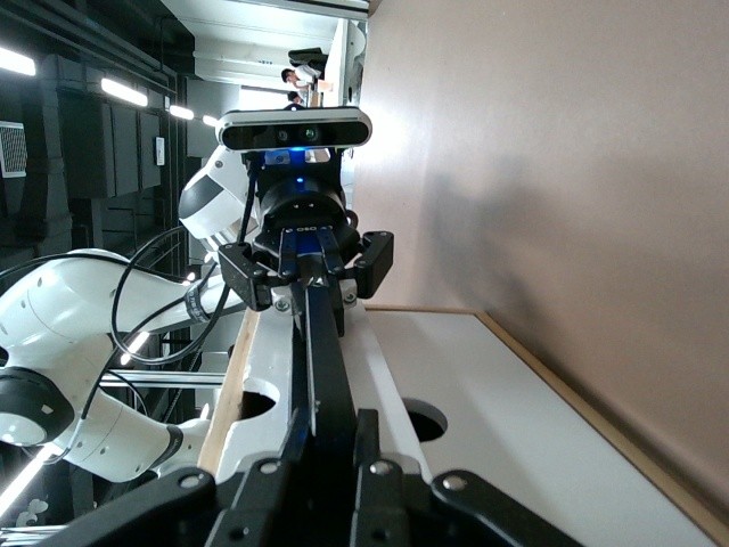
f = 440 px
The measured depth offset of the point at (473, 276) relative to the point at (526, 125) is 8.9 centimetres.
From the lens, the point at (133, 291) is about 48.7 centimetres away.
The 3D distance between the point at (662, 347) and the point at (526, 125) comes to 20.6 centimetres.
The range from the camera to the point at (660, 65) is 21.9 centimetres.
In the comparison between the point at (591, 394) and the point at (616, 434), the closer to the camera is the point at (616, 434).
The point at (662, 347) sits 20.8 centimetres from the camera.
